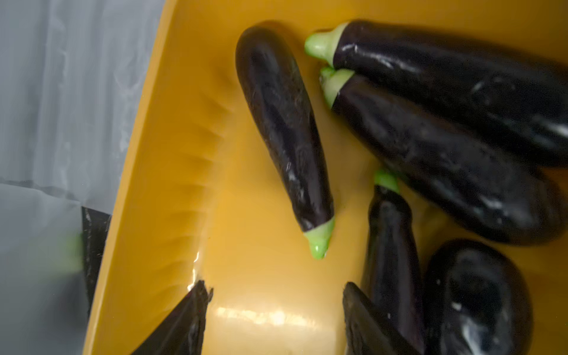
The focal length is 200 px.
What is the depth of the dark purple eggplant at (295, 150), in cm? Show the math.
Real size ≈ 13.4 cm
Edge pixels: (251, 27), (328, 241)
Size in the image = √((328 − 251)² + (241 − 27)²) = 227 px
Depth = focal length × real size ÷ size in the image = 200 × 13.4 ÷ 227 = 11.8 cm
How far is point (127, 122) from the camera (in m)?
0.212
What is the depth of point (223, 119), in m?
0.165
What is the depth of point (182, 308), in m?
0.076
